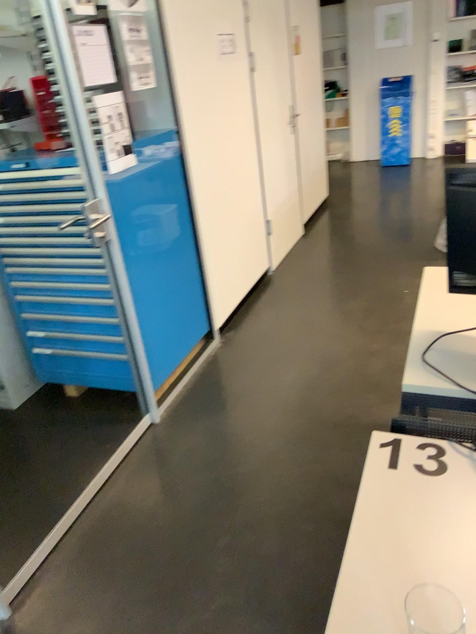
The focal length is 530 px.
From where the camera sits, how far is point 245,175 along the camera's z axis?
350 cm

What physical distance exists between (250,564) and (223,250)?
1.91 meters

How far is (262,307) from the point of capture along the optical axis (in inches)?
141

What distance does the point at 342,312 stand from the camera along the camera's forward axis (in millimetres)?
3369

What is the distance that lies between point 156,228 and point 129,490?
3.92ft

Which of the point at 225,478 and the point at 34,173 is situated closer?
the point at 225,478

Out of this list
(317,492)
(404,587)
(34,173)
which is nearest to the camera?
(404,587)

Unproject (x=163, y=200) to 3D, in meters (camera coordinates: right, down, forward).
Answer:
(-0.36, -0.54, 2.57)

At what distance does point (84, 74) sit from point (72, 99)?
10 centimetres

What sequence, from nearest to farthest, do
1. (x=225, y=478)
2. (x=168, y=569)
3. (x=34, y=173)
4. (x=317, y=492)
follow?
1. (x=168, y=569)
2. (x=317, y=492)
3. (x=225, y=478)
4. (x=34, y=173)

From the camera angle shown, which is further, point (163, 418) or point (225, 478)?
point (163, 418)

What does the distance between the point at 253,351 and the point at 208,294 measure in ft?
1.39

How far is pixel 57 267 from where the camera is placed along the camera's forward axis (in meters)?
2.52

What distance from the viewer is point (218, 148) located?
3.09m

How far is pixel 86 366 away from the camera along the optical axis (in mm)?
2738

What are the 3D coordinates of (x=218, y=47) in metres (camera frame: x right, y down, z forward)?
(-0.11, -1.50, 3.01)

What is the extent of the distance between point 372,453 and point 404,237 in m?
3.73

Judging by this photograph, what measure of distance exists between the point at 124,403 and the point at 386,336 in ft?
4.97

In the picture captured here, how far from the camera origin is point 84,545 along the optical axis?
6.30 ft

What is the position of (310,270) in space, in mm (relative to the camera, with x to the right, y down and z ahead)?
(567, -312, 4086)

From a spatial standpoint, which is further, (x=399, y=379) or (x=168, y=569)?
(x=399, y=379)

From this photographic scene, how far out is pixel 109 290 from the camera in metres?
2.42

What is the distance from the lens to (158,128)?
2.67 metres
